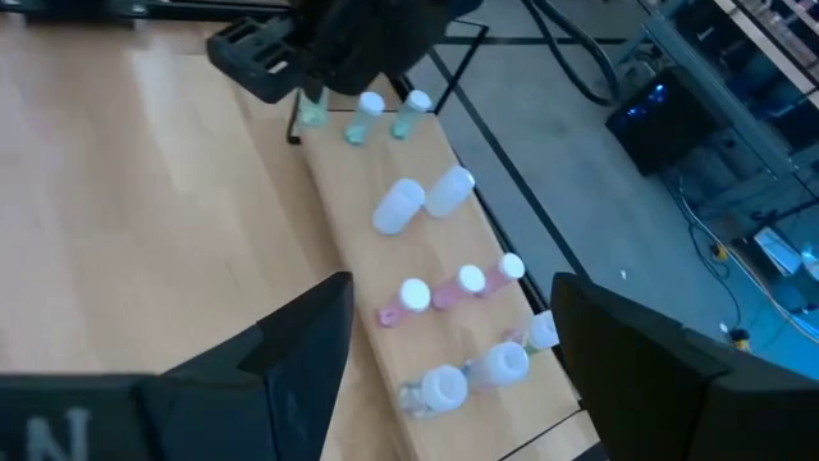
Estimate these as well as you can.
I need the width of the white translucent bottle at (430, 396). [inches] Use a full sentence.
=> The white translucent bottle at (430, 396) measures 1.3 inches across.
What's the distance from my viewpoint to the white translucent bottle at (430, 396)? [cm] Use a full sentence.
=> In this image, the depth of the white translucent bottle at (430, 396) is roughly 31.9 centimetres.
